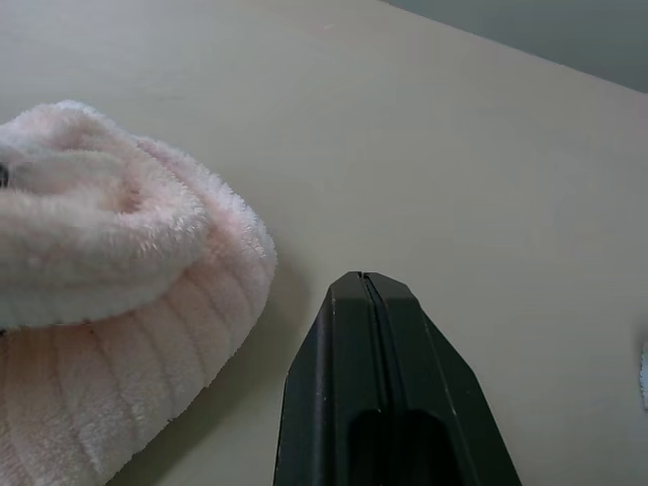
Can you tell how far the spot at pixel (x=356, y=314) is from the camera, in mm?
72mm
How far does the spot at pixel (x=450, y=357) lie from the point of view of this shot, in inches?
2.6in
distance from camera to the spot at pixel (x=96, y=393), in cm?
8.4cm
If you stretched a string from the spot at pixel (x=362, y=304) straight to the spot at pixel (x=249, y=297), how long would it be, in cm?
4.6cm
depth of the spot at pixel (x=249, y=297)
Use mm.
111mm
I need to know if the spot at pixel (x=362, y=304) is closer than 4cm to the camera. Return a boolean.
False
